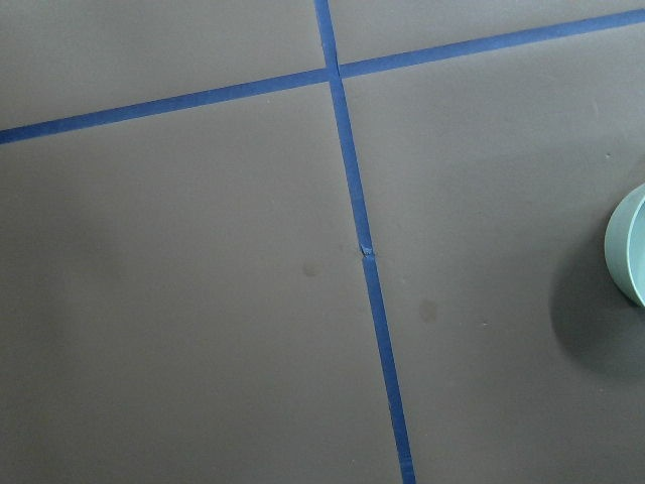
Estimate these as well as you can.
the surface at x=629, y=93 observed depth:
34.2 cm
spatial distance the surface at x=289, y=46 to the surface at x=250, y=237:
14.1 cm
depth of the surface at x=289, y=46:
33.8 cm
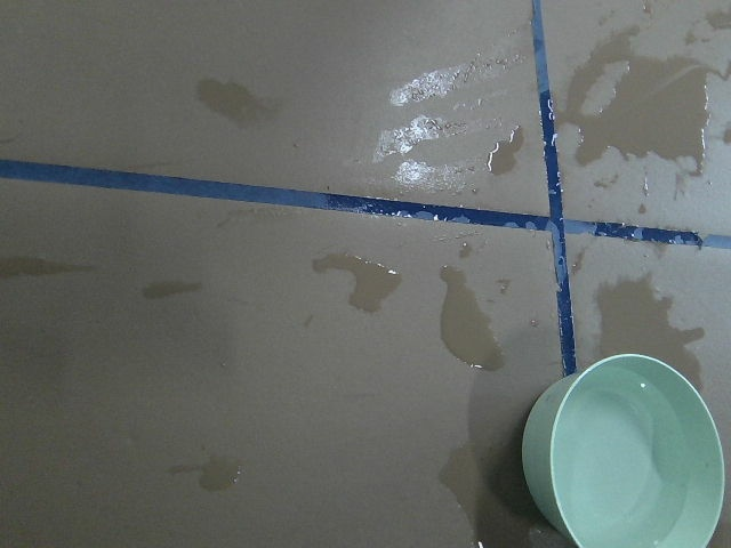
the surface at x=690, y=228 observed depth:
39.7 cm
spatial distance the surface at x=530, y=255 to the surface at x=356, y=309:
12.6 cm
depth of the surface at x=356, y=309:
30.7 cm
